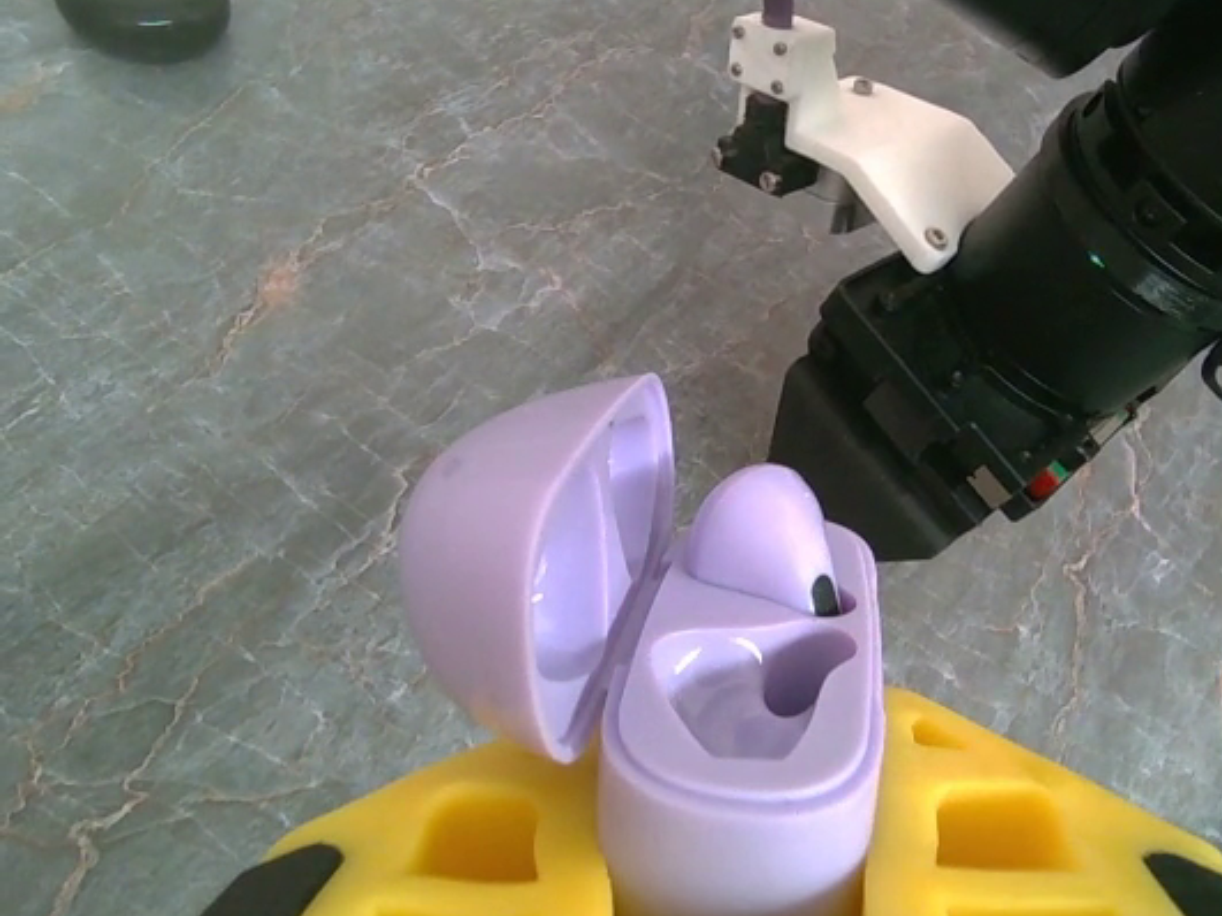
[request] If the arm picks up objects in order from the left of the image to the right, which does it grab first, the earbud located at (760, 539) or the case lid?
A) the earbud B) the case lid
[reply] B
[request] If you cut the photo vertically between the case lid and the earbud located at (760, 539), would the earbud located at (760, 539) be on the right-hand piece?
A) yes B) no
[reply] A
